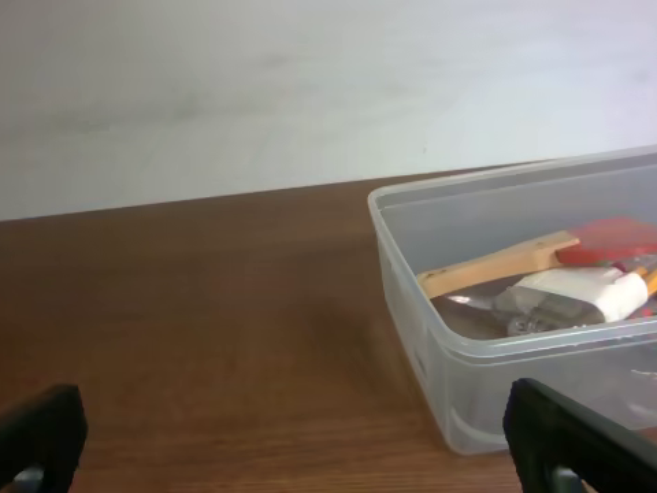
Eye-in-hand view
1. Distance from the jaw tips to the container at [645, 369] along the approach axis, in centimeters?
9.9 cm more.
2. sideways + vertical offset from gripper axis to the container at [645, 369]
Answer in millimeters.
Shift 173 mm right and 78 mm down.
